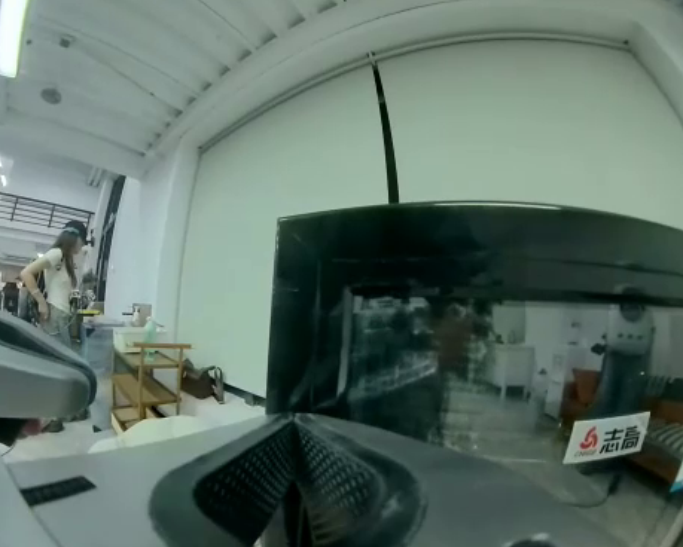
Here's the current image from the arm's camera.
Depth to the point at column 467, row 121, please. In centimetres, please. 93.1 cm
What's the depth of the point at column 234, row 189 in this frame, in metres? 1.462 m
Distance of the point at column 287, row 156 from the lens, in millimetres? 1301 mm
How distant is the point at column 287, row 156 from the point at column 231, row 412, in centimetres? 158.9 cm
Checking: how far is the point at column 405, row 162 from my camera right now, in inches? 40.8 in
